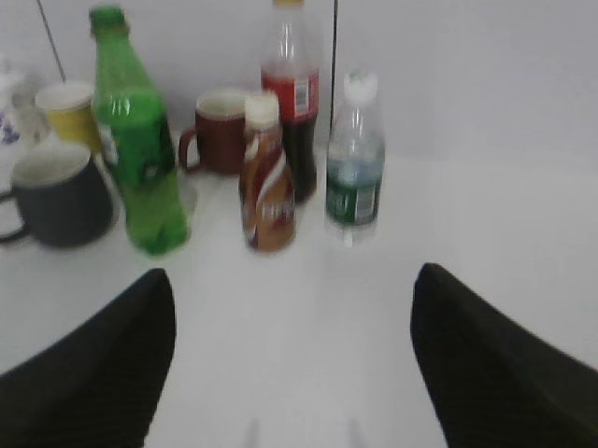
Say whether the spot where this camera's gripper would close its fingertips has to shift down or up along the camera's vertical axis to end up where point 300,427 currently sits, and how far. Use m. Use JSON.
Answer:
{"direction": "down", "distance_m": 0.130}

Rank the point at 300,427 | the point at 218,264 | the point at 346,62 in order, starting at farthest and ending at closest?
1. the point at 346,62
2. the point at 218,264
3. the point at 300,427

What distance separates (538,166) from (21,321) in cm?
56.8

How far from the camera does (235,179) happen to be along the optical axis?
55.1 centimetres

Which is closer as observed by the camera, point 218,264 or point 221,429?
point 221,429

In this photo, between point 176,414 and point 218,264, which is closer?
point 176,414

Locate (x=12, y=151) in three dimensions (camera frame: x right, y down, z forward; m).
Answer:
(-0.397, -0.076, 0.637)

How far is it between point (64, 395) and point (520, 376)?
0.226 ft

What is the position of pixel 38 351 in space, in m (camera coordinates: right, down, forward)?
(-0.214, 0.118, 0.376)

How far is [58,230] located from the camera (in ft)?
1.49

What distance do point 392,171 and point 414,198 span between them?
0.180 feet

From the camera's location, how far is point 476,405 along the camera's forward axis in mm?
85

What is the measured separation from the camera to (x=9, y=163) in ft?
2.00

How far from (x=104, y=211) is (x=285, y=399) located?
0.27 metres

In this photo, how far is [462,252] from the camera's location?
44.6 centimetres

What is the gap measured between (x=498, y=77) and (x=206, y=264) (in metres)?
0.38

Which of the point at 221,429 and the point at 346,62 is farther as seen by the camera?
the point at 346,62

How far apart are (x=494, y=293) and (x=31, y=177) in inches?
18.42

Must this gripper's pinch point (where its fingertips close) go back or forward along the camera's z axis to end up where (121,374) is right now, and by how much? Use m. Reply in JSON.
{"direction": "back", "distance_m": 0.033}

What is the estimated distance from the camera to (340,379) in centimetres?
35.0

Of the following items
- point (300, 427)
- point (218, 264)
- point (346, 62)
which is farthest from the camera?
point (346, 62)

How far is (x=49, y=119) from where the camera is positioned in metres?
0.59

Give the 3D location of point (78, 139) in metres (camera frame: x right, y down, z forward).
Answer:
(-0.291, -0.089, 0.605)

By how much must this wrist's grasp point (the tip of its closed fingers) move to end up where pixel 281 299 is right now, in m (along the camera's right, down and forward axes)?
(-0.016, 0.057, 0.289)

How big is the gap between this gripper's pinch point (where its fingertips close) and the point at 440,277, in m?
0.04

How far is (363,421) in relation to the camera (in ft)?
1.07

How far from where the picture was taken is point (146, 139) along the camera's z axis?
39.2 cm
